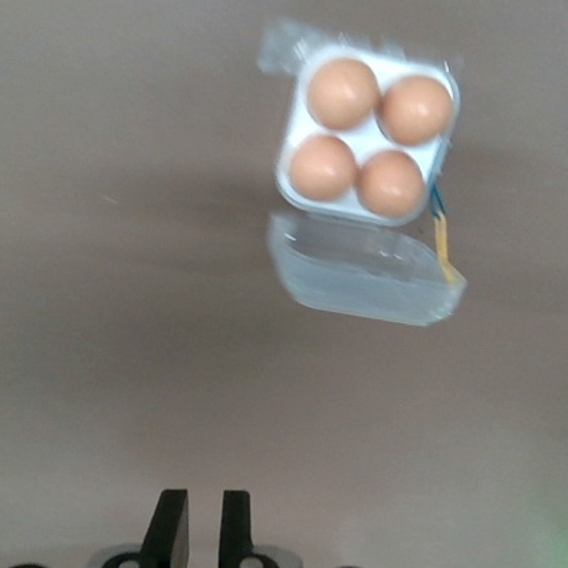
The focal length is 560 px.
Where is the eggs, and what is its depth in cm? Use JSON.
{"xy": [344, 91], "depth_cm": 32.0}
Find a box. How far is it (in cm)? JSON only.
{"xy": [284, 163], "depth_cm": 37.0}
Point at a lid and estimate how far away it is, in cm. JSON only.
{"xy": [364, 272], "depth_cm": 42.1}
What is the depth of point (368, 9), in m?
0.349
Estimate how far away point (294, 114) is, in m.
0.352
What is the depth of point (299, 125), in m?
0.351
